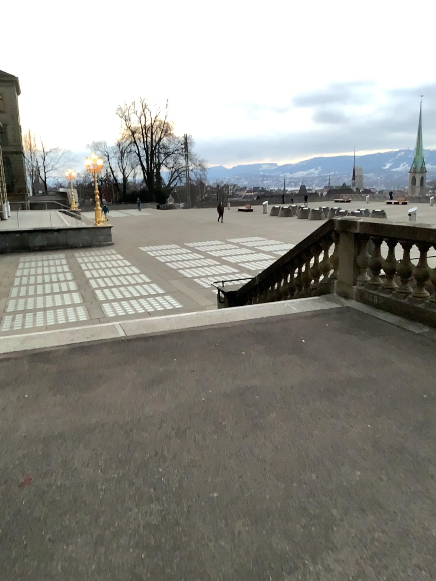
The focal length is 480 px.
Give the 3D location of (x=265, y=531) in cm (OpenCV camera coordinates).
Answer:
(22, 114, 222)

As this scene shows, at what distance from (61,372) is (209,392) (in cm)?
140

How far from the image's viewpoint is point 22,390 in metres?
3.90

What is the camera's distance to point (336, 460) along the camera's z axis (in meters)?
2.78

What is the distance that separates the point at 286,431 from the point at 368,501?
0.80 m

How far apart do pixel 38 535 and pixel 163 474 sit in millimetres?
708

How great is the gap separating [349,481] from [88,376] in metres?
2.41

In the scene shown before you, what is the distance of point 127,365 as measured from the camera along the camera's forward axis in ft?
14.5

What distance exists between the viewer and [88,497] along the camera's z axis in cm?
252

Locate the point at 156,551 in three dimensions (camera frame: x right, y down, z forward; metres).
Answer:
(-0.26, 1.17, 2.12)

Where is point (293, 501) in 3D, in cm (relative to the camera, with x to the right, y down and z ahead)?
(38, 109, 242)

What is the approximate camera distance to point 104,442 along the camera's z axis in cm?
307

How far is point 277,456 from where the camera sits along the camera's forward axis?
284cm

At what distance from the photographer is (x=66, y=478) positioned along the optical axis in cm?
269

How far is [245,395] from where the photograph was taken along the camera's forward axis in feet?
12.2

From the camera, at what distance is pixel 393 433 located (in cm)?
306

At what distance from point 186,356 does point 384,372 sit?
1789mm
